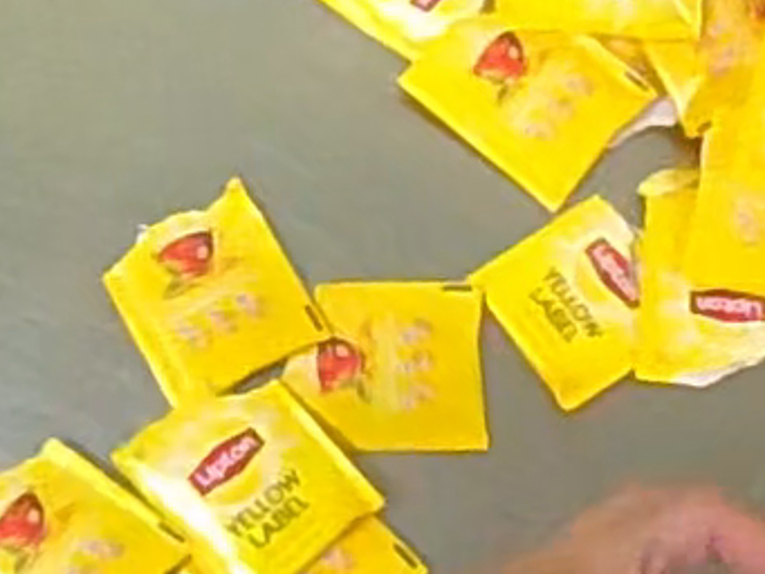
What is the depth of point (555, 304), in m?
0.466
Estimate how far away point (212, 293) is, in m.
0.467
